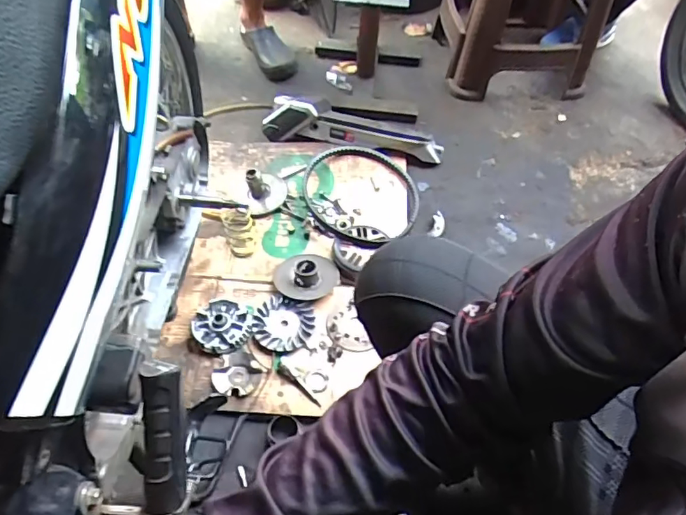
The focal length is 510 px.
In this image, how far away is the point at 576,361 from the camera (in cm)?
29.5

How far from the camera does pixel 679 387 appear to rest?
0.247 m

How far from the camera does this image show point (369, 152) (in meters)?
1.115

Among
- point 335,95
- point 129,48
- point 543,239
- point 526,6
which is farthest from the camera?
point 526,6

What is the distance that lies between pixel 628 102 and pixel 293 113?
2.792 feet

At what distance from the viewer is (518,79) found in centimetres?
127.2

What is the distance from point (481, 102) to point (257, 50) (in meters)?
0.597

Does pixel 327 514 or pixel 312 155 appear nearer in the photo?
pixel 327 514

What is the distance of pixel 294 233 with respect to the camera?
1.006 metres

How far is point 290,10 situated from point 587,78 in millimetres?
812

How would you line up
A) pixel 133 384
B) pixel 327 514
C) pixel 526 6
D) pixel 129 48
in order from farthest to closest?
pixel 526 6 > pixel 133 384 > pixel 327 514 > pixel 129 48

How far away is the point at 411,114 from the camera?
119.7 centimetres

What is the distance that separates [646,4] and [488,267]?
1.366 metres

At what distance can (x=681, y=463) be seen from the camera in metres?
0.262

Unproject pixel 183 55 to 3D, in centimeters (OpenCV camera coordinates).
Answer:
(-27.8, -35.4, 88.5)

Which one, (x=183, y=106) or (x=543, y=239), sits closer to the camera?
(x=183, y=106)

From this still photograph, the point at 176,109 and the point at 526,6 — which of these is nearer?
the point at 176,109

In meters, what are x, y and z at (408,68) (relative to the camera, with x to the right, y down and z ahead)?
(0.170, -0.488, 1.306)

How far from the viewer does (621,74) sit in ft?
4.363

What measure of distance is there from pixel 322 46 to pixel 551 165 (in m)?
0.674

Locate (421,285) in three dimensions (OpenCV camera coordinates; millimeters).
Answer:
(73, 26, 471)

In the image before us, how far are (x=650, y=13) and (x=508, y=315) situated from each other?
1.508 metres

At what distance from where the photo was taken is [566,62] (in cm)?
119.5
